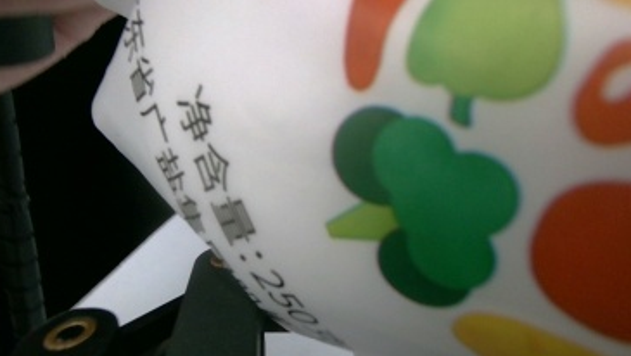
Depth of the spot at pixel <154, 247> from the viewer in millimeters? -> 342
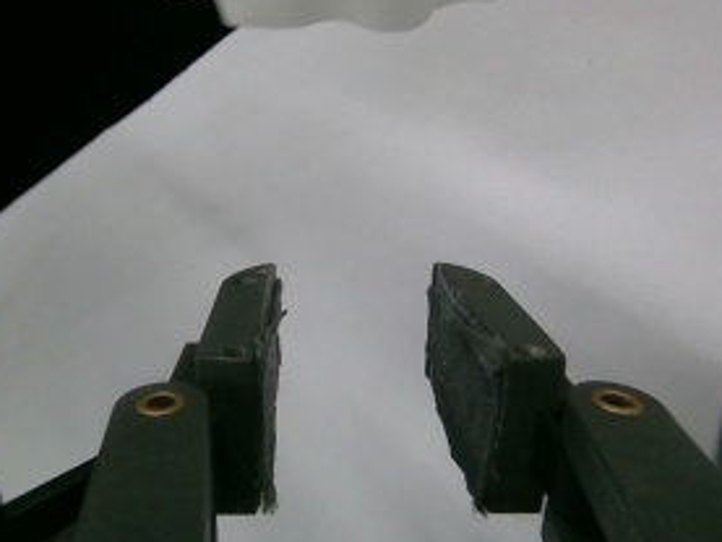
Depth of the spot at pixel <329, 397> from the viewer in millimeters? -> 190
